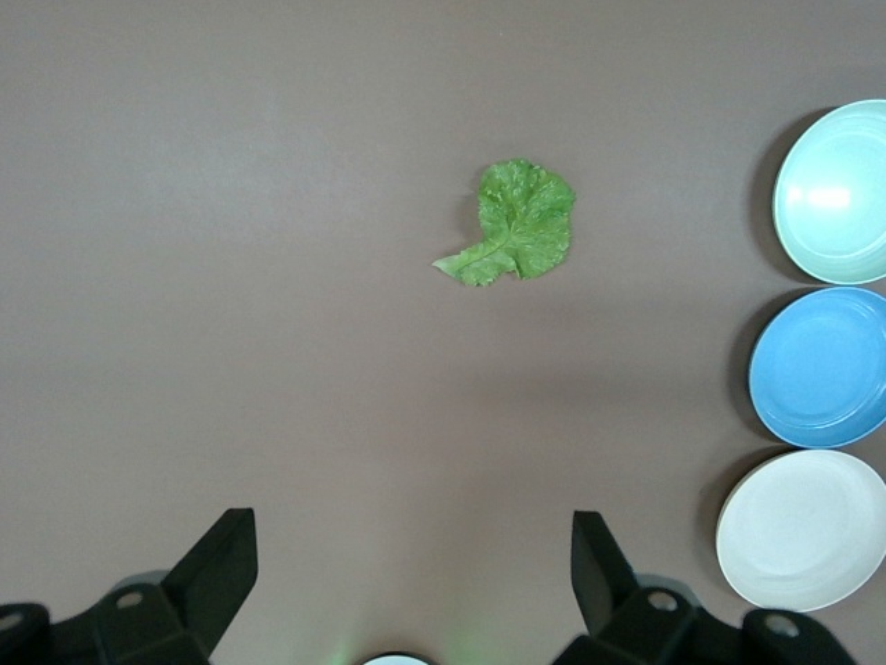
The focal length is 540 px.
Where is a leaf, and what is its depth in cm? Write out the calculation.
Location: (528, 201)
Endpoints: (486, 284), (548, 171)
Span in the image = sqrt((548 - 486)^2 + (284 - 171)^2) = 129 px
Real span: about 14.0 cm
Depth = focal length * real span / span in the image = 540 * 14.0 / 129 = 58.6 cm
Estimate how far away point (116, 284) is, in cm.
60.4
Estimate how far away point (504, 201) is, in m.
0.590
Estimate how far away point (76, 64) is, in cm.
55.8
